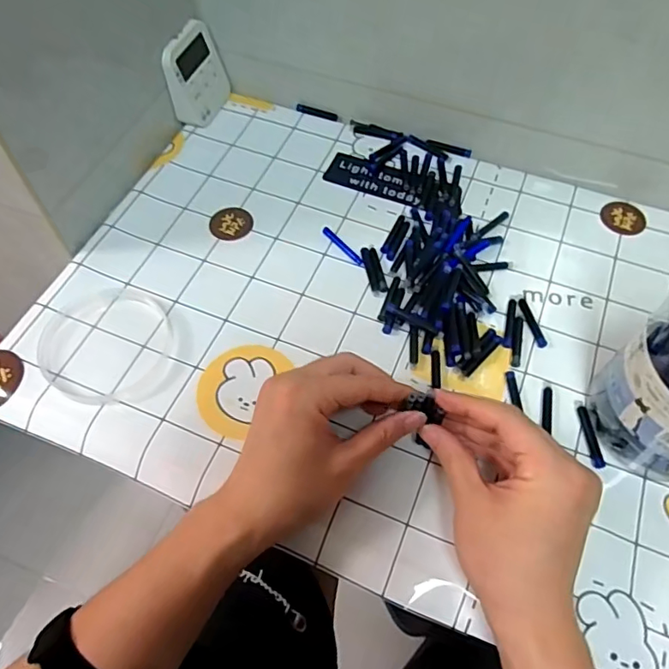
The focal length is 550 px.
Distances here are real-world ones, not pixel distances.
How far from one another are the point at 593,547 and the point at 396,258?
0.887 ft

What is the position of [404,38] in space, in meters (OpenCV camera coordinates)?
(0.066, -0.279, 0.523)

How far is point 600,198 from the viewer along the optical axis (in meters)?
0.536

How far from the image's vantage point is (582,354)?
44.2 centimetres

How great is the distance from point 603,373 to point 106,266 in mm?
426

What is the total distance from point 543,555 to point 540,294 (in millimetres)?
247

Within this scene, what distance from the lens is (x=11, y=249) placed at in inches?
40.54

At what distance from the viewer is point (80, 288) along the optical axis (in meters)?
0.465

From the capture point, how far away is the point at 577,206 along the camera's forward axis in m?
0.532

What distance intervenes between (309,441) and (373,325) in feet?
0.508

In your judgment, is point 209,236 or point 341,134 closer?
point 209,236

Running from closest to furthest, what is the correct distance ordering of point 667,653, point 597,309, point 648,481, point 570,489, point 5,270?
point 570,489
point 667,653
point 648,481
point 597,309
point 5,270

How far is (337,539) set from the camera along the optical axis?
0.371 metres

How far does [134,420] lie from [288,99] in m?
0.395

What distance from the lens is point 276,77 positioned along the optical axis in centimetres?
59.7

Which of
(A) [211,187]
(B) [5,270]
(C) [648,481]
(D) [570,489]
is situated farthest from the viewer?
(B) [5,270]

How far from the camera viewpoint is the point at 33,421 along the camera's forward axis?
0.406 metres

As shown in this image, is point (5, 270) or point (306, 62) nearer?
point (306, 62)

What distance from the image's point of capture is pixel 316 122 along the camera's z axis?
0.592m

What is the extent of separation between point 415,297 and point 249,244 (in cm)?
16.0

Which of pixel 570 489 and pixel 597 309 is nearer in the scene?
pixel 570 489

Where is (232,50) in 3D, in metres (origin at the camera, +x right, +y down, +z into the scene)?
(-0.109, -0.302, 0.586)

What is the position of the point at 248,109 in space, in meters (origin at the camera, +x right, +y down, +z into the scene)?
(-0.094, -0.247, 0.604)
